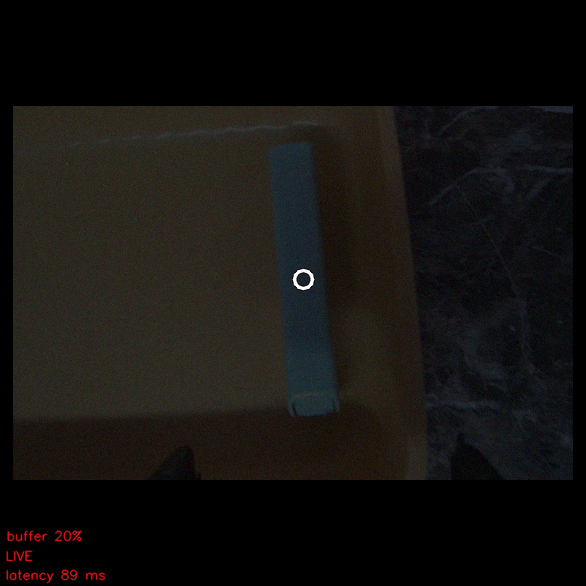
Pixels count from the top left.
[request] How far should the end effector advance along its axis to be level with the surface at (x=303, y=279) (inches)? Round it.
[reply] 4in.
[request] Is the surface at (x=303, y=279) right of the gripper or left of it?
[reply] Left.
